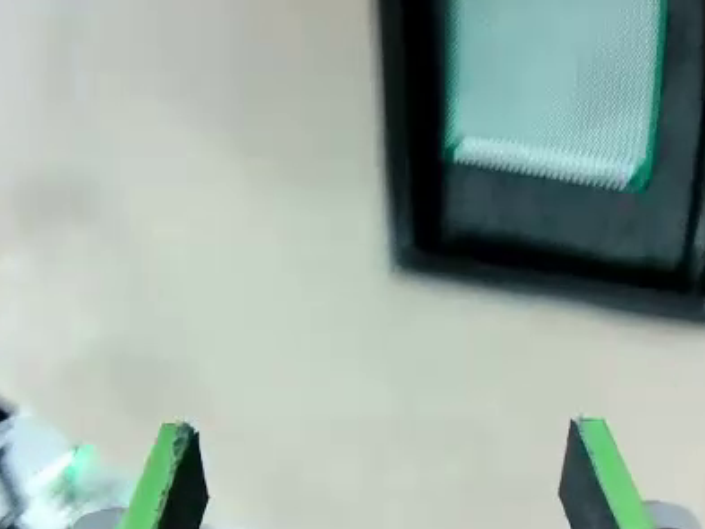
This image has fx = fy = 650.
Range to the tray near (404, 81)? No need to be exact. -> 9 in, roughly.
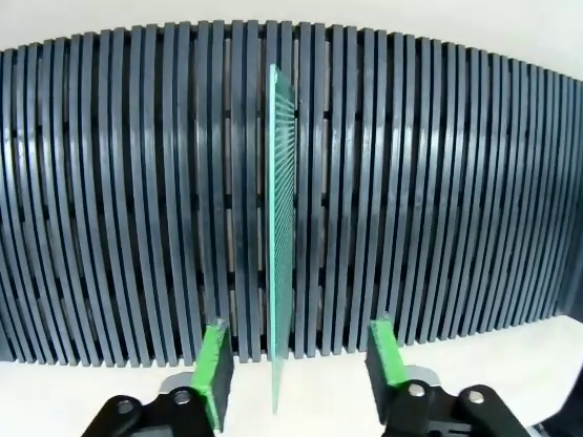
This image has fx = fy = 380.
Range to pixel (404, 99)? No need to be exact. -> 7 in, roughly.
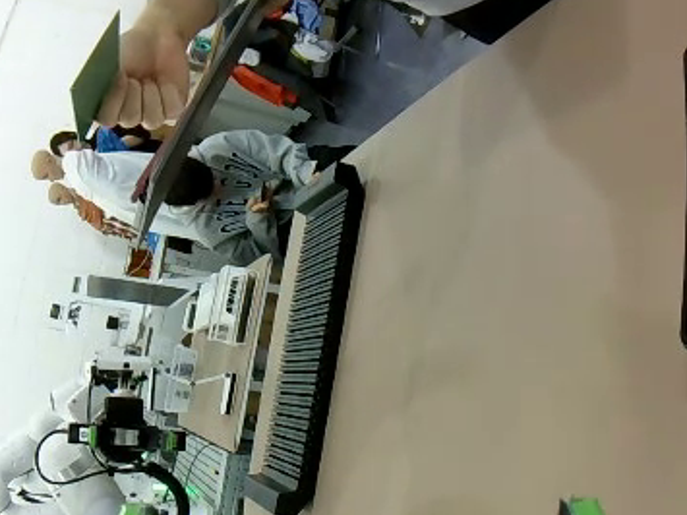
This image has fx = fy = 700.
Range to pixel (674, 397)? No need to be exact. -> 15 in, roughly.
